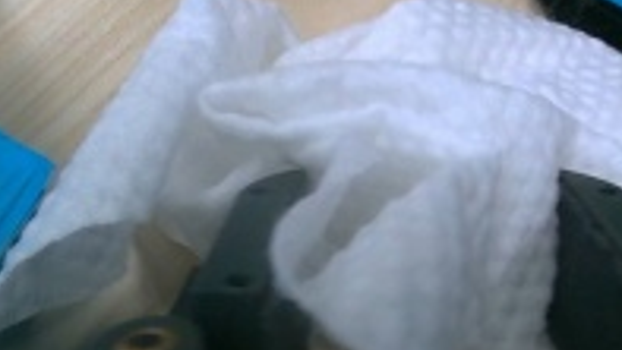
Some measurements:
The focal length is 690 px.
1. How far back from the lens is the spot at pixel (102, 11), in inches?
5.6
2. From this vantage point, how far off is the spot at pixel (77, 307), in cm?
10.4
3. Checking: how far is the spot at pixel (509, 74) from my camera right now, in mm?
98
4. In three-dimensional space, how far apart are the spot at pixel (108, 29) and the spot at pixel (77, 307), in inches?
2.4
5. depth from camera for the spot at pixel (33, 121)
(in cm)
13.1
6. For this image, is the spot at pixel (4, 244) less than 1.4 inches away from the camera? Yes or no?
No.
